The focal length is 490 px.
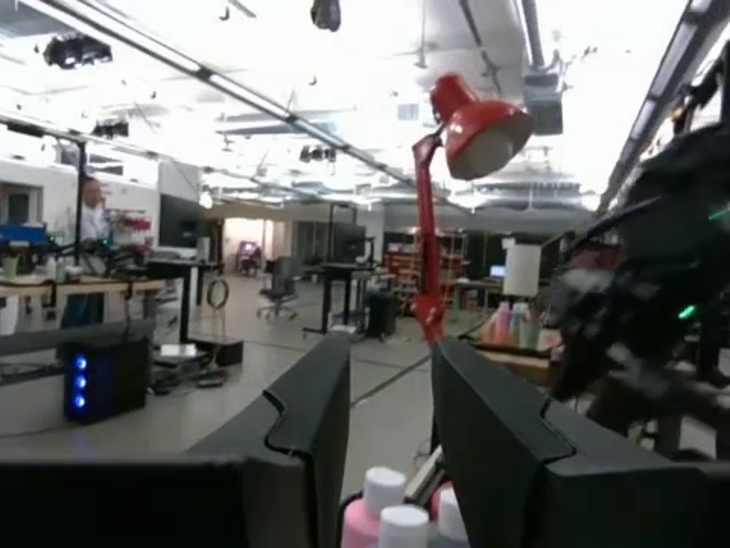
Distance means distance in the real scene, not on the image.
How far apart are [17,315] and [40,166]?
1.69 meters

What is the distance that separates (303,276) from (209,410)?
2.67 meters

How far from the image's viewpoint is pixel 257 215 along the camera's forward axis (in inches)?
227.36

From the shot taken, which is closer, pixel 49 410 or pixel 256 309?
pixel 49 410

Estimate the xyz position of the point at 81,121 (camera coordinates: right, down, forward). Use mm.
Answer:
(-2882, -1554, 4874)

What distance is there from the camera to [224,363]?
15.559 feet

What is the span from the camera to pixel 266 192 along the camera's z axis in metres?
5.82

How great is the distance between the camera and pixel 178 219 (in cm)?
427.3

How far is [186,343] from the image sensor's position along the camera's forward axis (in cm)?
466.2

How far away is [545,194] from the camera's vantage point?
17.685 feet

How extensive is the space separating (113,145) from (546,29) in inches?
164.09

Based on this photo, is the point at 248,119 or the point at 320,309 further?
the point at 320,309

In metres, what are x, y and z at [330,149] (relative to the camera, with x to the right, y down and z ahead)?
(-0.401, -1.432, 5.698)

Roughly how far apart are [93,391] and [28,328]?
0.66m

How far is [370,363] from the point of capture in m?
5.23

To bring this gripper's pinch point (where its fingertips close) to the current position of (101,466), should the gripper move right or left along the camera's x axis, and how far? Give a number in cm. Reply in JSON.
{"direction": "left", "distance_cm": 2.5}

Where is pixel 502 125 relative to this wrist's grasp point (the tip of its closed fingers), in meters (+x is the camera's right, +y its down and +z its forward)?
(0.165, -0.206, 0.513)

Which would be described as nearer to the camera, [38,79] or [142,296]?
[142,296]

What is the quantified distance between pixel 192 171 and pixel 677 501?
18.958ft

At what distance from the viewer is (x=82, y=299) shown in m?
3.50

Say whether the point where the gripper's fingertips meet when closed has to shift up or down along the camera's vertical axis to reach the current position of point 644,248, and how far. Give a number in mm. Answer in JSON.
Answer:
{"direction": "up", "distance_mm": 38}

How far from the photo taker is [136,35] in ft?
10.98

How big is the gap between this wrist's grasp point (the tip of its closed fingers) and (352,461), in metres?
2.93

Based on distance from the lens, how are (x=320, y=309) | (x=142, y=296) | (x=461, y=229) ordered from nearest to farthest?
(x=142, y=296) < (x=461, y=229) < (x=320, y=309)

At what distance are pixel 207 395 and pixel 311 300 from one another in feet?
8.73

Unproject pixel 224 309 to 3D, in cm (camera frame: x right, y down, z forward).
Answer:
(-158.6, 40.1, 548.4)

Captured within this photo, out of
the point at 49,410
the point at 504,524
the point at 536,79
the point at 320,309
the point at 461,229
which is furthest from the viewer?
the point at 320,309
